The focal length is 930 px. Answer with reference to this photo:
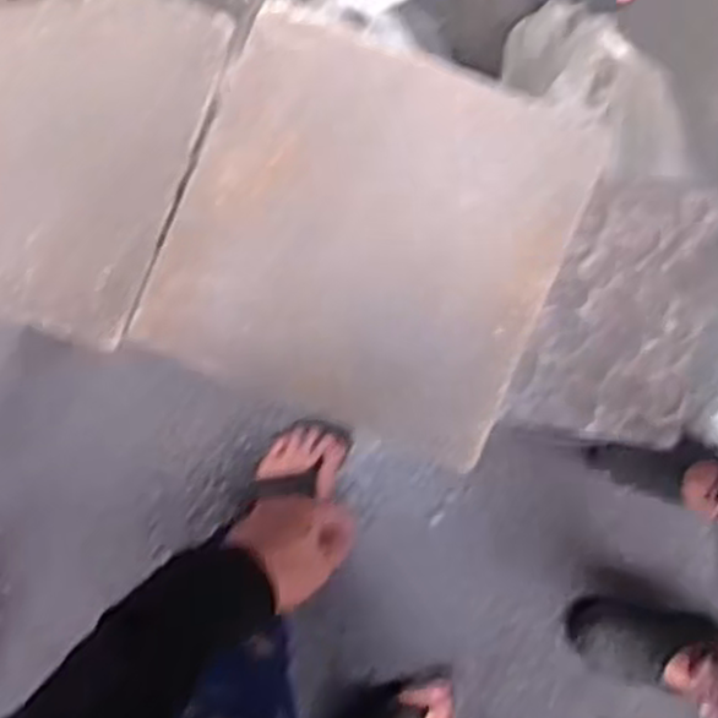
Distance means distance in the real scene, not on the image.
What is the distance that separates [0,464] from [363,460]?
19.27 inches

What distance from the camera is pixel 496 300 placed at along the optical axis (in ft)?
3.004

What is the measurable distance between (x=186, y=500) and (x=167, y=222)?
1.723ft

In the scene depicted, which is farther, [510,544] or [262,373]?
[510,544]

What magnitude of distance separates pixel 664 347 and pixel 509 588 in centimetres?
49.0

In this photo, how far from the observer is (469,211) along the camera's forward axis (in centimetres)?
90.2

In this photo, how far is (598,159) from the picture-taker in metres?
0.908

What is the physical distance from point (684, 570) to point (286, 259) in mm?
822

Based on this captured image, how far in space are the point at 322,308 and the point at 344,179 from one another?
0.129 meters

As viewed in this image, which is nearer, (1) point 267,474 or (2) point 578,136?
(2) point 578,136

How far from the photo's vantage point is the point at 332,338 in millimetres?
932

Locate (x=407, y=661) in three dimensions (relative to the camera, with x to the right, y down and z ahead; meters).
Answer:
(0.068, 0.406, 1.365)

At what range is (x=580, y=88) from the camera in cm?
101.9

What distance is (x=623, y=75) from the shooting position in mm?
1146

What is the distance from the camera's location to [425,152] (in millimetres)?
887

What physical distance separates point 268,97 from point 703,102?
2.440ft

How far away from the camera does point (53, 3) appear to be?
0.881m

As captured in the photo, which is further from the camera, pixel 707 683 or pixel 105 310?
pixel 707 683

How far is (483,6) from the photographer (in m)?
1.240

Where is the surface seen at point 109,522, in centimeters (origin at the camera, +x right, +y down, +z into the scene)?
(-33.8, 21.3, 132.4)

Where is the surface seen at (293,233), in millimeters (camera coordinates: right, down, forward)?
(-63, -125, 899)
